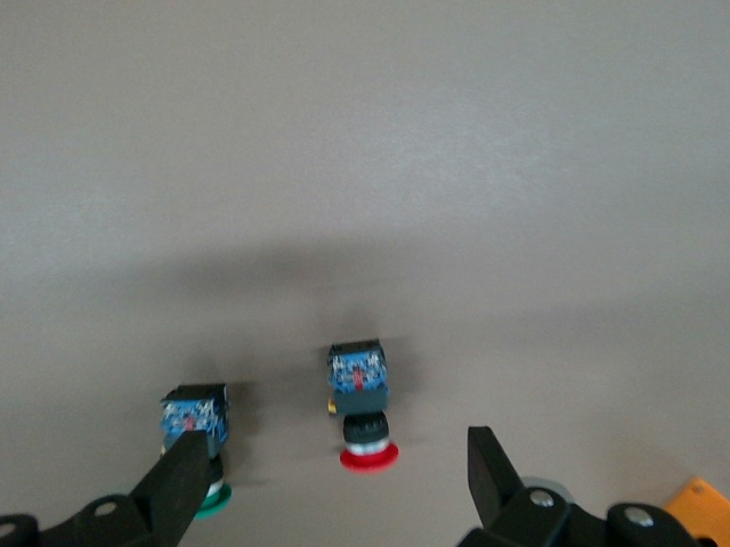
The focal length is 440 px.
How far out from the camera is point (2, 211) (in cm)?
28.6

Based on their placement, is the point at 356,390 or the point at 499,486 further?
the point at 356,390

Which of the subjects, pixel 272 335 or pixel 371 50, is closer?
pixel 371 50

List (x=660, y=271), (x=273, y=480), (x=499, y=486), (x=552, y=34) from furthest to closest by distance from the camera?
(x=273, y=480), (x=660, y=271), (x=552, y=34), (x=499, y=486)

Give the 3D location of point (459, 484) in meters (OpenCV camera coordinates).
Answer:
(0.065, 0.149, 0.311)

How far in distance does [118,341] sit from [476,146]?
270 millimetres

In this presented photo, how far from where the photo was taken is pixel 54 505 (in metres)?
0.315

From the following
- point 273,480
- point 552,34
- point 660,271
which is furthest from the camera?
point 273,480

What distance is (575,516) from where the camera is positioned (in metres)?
0.102

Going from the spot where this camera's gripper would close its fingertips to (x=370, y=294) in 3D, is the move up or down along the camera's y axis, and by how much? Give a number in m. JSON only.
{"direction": "up", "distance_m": 0.047}

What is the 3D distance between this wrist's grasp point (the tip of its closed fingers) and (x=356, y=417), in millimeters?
121

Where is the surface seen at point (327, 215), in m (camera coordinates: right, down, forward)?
(-0.025, -0.038, 0.284)

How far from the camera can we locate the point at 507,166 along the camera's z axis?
279mm

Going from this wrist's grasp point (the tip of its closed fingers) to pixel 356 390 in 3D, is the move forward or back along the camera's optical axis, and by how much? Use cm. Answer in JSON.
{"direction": "forward", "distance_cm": 11.0}

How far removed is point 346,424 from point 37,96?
0.935ft

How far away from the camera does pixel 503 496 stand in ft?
0.368

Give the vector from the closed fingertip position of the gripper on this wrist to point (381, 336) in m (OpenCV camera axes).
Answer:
(0.020, -0.019, 0.132)

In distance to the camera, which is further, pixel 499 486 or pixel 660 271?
pixel 660 271

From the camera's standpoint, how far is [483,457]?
12.7 centimetres

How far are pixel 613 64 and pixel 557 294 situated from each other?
147mm

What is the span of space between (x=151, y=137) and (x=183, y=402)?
0.169 metres

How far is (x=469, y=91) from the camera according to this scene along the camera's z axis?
27.2cm

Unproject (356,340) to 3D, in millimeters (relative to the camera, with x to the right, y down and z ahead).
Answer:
(-7, 44, 297)

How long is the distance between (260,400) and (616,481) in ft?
0.842

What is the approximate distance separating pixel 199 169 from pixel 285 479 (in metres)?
0.220

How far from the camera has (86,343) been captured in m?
0.298

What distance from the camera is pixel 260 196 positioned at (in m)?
0.283
